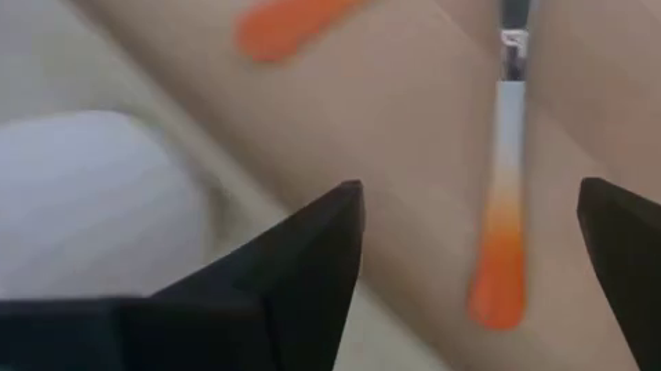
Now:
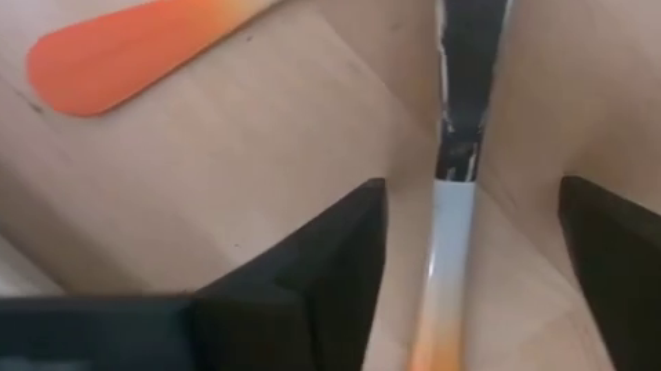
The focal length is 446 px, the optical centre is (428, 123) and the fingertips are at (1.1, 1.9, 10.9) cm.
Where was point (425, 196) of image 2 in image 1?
[490, 95]
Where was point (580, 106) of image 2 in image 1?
[595, 37]
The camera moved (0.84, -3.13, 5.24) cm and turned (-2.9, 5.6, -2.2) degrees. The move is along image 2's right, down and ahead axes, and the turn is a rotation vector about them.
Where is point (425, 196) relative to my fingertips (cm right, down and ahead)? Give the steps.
In image 1: (490, 95)
Lens distortion: small
Without the rotation = (490, 95) rotated by (2.9, -5.6, 2.2) degrees = (448, 74)
Shift in y = 74 - 196 = -122 px
Pixels from centre = 74 - 123 = -49 px
Depth = (focal length · move down - pixels from centre · move ahead) / shift = (446 · (-3.13) - (-49) · 5.24) / (-122) = (-1395.98 - (-256.76)) / (-122) = -1139.22 / (-122) = 9.3 cm
Right of the camera = (x - centre x) · depth / focal length = (425 - 428) · 9.3 / 446 = -0.1 cm
Down from the camera = (y - centre y) · depth / focal length = (196 - 123) · 9.3 / 446 = 1.5 cm
From the fingertips = (right, down, depth) - fingertips = (-0.1, 1.5, 9.3) - (1.1, 1.9, 10.9) = (-1.2, -0.4, -1.6) cm
If I closed now, would that point be between the fingertips? yes
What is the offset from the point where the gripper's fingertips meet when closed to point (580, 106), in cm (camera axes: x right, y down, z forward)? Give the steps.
In image 1: (595, 37)
Lens distortion: small
Without the rotation = (595, 37) rotated by (2.9, -5.6, 2.2) degrees = (552, 22)
Shift in y = 22 - 106 = -84 px
Pixels from centre = 22 - 123 = -101 px
Depth = (focal length · move down - pixels from centre · move ahead) / shift = (446 · (-3.13) - (-101) · 5.24) / (-84) = (-1395.98 - (-529.24)) / (-84) = -866.74 / (-84) = 10.3 cm
Right of the camera = (x - centre x) · depth / focal length = (580 - 428) · 10.3 / 446 = 3.5 cm
Down from the camera = (y - centre y) · depth / focal length = (106 - 123) · 10.3 / 446 = -0.4 cm
From the fingertips = (right, down, depth) - fingertips = (3.5, -0.4, 10.3) - (1.1, 1.9, 10.9) = (2.4, -2.3, -0.6) cm
If I closed now, would that point be between the fingertips? no
